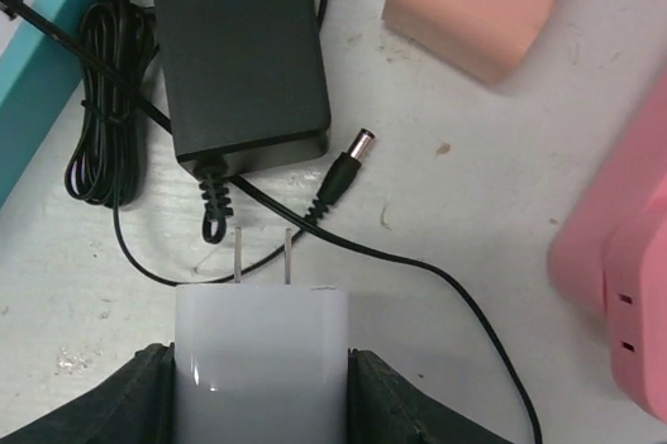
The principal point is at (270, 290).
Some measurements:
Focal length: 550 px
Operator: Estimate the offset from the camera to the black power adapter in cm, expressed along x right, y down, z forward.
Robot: (-0.8, -6.9, 14.7)
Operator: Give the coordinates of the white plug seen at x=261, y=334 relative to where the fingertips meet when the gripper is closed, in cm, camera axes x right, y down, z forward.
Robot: (0.1, -0.8, -2.5)
